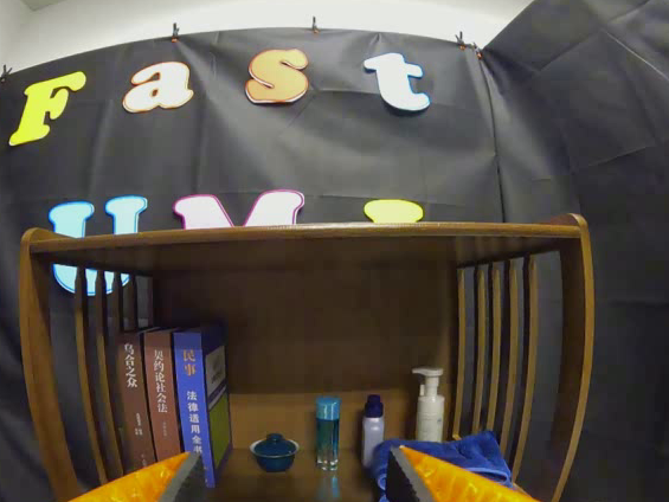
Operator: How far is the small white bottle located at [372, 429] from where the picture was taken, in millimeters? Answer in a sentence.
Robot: The depth of the small white bottle located at [372, 429] is 510 mm.
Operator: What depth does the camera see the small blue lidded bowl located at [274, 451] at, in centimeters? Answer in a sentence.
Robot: In camera coordinates, the small blue lidded bowl located at [274, 451] has a depth of 49 cm.
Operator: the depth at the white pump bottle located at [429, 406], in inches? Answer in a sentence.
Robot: The z-distance from the camera to the white pump bottle located at [429, 406] is 21 in.
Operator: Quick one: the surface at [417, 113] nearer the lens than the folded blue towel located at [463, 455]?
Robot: no
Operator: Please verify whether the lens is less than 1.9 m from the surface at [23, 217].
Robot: yes
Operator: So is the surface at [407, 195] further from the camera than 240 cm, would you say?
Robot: no
